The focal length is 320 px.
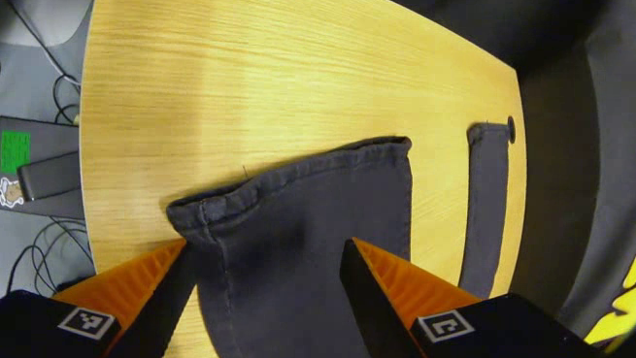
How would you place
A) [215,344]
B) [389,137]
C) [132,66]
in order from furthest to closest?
1. [389,137]
2. [215,344]
3. [132,66]

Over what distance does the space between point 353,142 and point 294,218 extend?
0.08m

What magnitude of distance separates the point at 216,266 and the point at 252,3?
0.18 m

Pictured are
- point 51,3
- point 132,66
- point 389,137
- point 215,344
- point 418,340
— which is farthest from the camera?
point 51,3

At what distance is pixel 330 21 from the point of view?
0.20 metres

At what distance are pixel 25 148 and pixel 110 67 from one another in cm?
40.1

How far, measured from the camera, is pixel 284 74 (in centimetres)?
17.9

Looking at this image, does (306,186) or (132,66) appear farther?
(306,186)

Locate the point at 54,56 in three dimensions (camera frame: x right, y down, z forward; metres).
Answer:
(-0.705, -0.341, 0.548)

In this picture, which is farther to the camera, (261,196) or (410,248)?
(410,248)

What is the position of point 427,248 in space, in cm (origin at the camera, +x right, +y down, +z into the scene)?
(11.3, 8.5, 30.1)

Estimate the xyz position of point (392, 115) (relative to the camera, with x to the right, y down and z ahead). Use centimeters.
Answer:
(6.3, -5.7, 24.6)

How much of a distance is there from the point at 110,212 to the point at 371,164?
171 mm

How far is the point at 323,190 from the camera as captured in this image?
7.72 inches

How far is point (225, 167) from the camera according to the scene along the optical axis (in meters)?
0.16

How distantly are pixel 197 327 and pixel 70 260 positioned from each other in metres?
0.75

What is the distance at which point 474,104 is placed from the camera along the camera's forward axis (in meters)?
0.37

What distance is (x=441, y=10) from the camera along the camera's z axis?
70.6 centimetres

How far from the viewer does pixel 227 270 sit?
15.8cm

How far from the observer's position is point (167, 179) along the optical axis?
141 millimetres

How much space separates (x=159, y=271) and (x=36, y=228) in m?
0.79

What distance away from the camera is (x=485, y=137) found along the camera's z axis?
38.7 centimetres

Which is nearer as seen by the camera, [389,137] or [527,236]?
[389,137]
